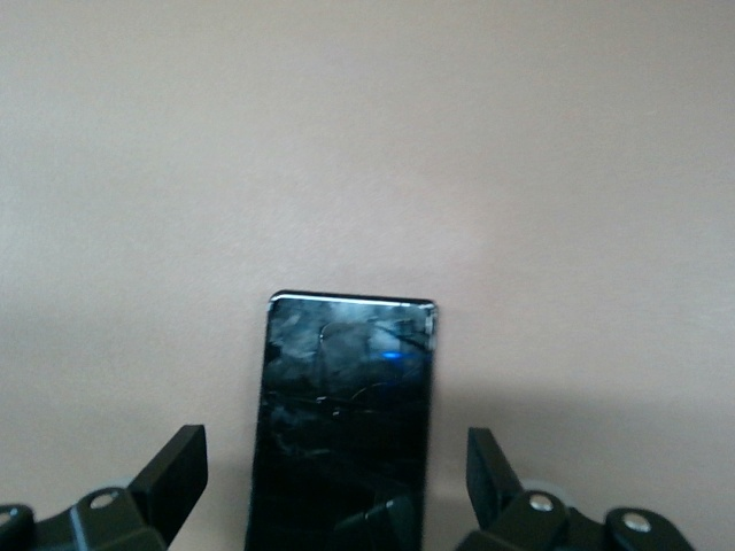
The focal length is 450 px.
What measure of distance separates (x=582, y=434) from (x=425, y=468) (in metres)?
0.069

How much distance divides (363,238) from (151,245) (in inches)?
3.97

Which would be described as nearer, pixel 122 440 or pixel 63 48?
pixel 122 440

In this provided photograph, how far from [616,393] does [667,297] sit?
4.8 cm

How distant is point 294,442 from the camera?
19.1 centimetres

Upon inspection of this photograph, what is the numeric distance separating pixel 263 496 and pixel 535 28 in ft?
0.814

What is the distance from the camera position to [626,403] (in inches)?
7.49

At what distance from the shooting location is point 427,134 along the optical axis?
20.8cm

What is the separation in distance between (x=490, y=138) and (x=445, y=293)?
7.6 cm

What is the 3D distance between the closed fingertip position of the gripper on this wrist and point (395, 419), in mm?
34

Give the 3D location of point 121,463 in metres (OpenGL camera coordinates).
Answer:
(-0.113, -0.084, -0.199)

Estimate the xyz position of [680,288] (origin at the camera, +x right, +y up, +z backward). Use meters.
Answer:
(0.137, -0.005, -0.194)

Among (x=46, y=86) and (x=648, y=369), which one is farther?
(x=46, y=86)

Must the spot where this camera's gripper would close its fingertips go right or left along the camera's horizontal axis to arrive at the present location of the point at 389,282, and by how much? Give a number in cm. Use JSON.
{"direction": "right", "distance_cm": 2.0}

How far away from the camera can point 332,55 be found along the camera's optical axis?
0.215 meters

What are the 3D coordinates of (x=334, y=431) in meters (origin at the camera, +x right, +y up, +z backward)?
(-0.015, -0.066, -0.191)

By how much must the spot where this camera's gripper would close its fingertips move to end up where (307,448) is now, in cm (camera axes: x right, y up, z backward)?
(-1.6, -1.4, -2.7)

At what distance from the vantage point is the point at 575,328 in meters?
0.195

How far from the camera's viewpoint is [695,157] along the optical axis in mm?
200

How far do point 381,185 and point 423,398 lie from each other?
0.321 feet

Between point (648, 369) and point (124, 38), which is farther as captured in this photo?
point (124, 38)

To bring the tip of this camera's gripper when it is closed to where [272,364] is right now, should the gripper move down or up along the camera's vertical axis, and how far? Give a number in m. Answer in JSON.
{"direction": "up", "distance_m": 0.021}

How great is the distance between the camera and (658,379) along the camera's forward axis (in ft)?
0.625

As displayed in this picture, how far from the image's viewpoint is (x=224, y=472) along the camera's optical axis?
197 millimetres

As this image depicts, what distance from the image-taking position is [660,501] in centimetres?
18.5
